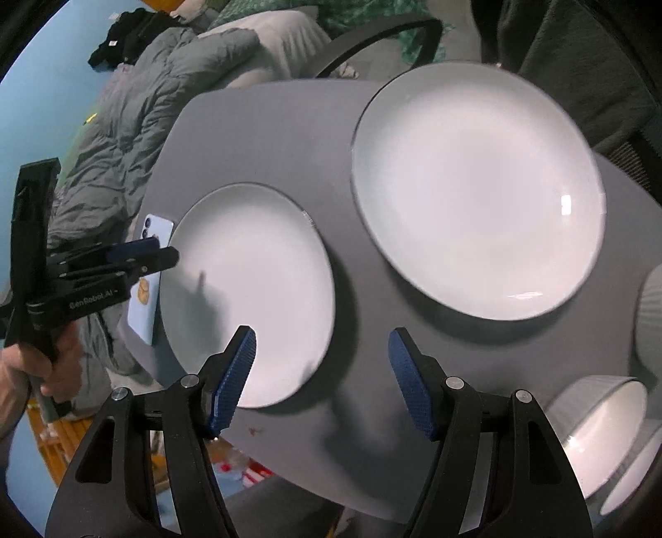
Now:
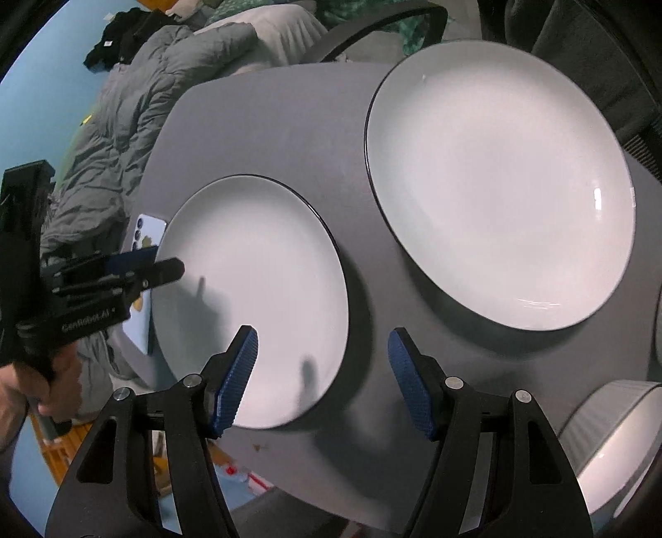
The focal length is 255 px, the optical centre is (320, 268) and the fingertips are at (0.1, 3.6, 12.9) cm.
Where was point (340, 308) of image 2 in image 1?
[327, 301]
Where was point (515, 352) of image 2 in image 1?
[493, 342]
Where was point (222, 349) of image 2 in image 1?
[220, 348]
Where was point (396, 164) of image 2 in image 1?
[380, 177]
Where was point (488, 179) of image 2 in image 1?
[466, 189]
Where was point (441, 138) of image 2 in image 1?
[423, 152]
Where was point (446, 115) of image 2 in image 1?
[428, 130]
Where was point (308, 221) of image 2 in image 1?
[303, 227]
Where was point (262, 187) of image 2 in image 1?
[263, 195]
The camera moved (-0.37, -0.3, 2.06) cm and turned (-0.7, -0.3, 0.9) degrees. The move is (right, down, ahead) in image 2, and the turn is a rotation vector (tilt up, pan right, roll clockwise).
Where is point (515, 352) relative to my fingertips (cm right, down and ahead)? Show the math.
Same point in image 1: (493, 342)
Lens distortion: too large to triangulate
Estimated depth ≈ 11.1 cm
Right of the camera ≈ 11.4 cm
Down from the camera ≈ 5.0 cm
Offset = (right, down, depth) - fingertips = (11.4, 5.0, 11.1) - (0.1, 3.6, 12.9) = (11.3, 1.4, -1.8) cm
Between the fingers? no
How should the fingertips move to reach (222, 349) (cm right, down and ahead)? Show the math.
Same point in image 1: (220, 348)
Lens distortion: too large to triangulate
Estimated depth ≈ 17.7 cm
Right of the camera ≈ -7.5 cm
Down from the camera ≈ 6.2 cm
Offset = (right, down, depth) - fingertips = (-7.5, 6.2, 17.7) - (0.1, 3.6, 12.9) = (-7.6, 2.6, 4.8) cm
Between the fingers? no
